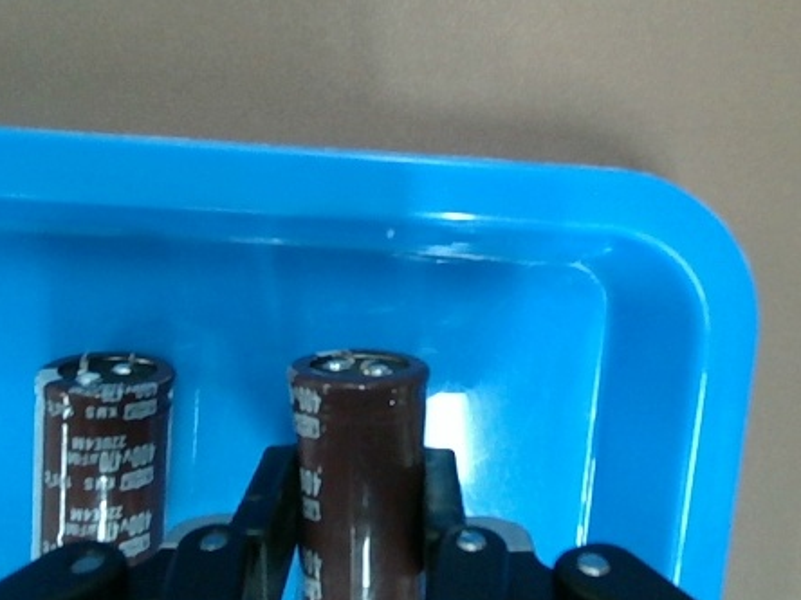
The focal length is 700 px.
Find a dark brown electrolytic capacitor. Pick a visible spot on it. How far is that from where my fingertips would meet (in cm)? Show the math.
Where the fingertips would meet: at (358, 513), depth: about 16.4 cm
Dark brown electrolytic capacitor: at (101, 402), depth: about 15.1 cm
Forward = object depth - fingertip depth = 15.1 - 16.4 = -1.3 cm
Right of the fingertips: about -5.5 cm
Down from the fingertips: about -2.9 cm
Straight-line distance = sqrt(forward^2 + right^2 + down^2) = sqrt((-1.3)^2 + (-5.5)^2 + (-2.9)^2) = 6.4 cm
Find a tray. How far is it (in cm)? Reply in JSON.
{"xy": [574, 300], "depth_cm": 18.3}
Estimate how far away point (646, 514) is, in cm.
17.2
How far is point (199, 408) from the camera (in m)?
0.179
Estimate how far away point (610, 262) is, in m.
0.170
